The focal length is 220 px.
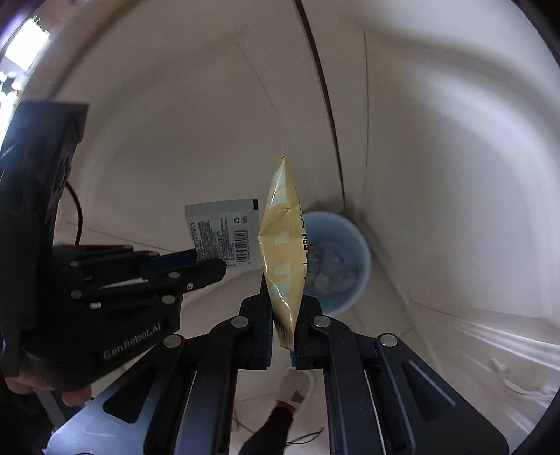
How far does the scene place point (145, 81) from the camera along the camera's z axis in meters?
0.116

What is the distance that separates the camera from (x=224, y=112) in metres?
0.184

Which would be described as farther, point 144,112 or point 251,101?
point 251,101

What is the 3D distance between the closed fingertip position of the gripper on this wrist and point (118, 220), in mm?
249

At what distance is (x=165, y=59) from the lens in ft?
0.356

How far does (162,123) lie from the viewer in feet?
0.527

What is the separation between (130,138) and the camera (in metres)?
0.153

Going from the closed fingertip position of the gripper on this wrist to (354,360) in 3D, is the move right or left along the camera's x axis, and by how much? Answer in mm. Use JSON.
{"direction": "right", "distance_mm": 21}

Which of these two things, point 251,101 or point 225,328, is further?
point 251,101

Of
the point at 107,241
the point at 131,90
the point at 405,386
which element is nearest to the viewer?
the point at 405,386

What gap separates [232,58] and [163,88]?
0.061 meters

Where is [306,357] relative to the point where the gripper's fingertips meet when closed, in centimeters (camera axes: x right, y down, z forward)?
(0.8, 0.6, -6.8)

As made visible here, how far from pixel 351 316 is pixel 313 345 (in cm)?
50.3

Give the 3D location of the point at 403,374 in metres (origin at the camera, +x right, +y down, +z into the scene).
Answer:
(0.037, 0.042, 0.044)

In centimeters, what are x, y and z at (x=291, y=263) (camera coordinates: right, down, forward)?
(0.5, 1.3, 7.8)

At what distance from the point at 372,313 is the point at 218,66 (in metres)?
0.571

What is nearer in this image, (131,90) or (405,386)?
(405,386)

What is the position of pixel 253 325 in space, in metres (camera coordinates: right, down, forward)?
(-0.009, 0.035, 0.073)

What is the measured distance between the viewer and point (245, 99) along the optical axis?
18.1cm

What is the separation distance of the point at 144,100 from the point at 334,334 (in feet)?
0.671

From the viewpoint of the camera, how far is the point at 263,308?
8.4cm

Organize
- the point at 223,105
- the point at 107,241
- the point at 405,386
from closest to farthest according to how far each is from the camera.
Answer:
the point at 405,386, the point at 223,105, the point at 107,241

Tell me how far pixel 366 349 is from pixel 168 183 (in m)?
0.257

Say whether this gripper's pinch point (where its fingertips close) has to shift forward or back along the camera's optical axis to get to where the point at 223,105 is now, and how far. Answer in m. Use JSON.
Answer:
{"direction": "forward", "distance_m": 0.046}

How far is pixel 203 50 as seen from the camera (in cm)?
11.7

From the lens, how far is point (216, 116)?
184 millimetres

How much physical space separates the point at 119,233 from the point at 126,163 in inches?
5.59
